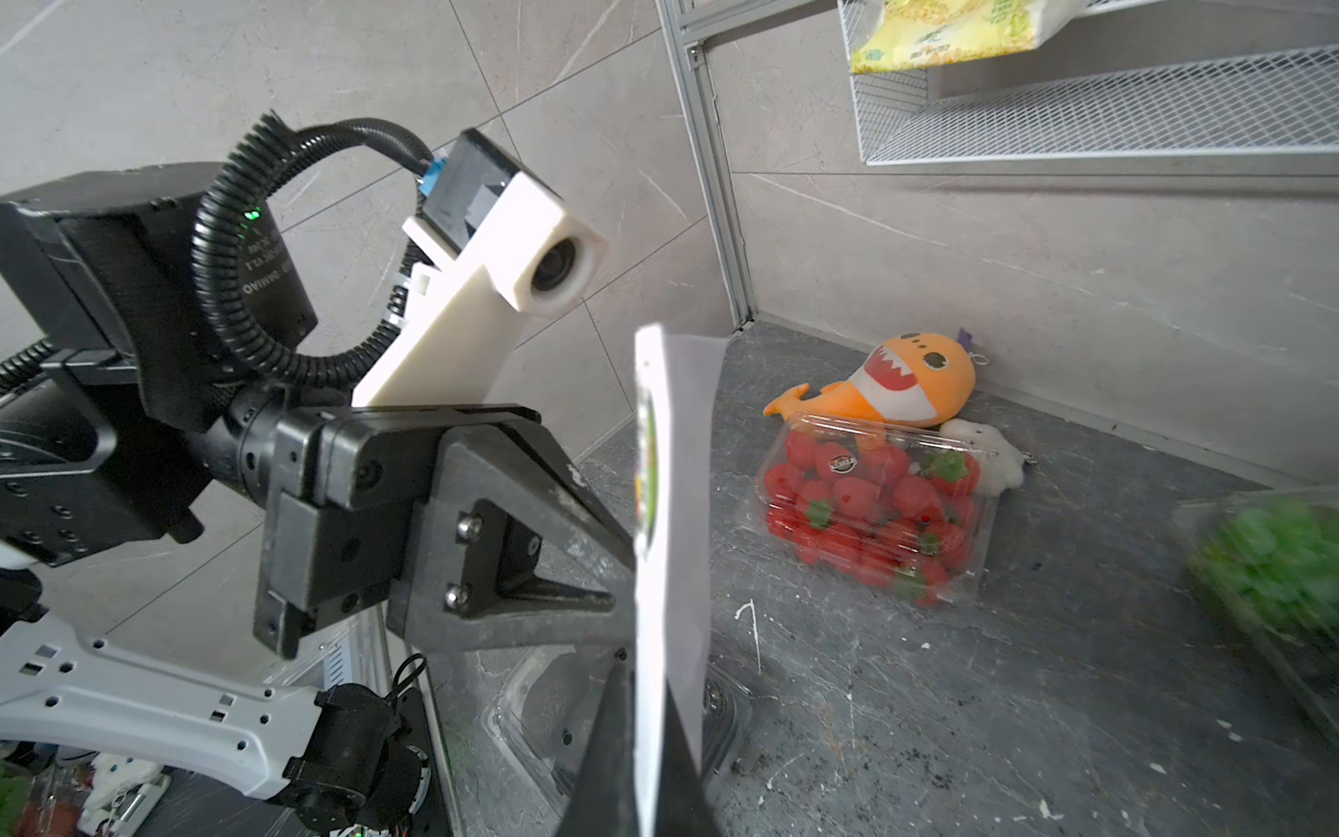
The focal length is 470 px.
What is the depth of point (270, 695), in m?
0.38
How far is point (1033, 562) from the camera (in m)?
0.42
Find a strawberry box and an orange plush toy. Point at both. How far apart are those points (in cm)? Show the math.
Strawberry box: pixel (876, 507), depth ≈ 44.2 cm
Orange plush toy: pixel (913, 381), depth ≈ 50.1 cm
Offset in the image plane ≈ 13.5 cm
Depth offset = 50.1 − 44.2 = 5.9 cm
Distance = √(offset in the image plane² + depth offset²) = √(13.5² + 5.9²) = 14.7 cm
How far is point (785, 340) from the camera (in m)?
0.78
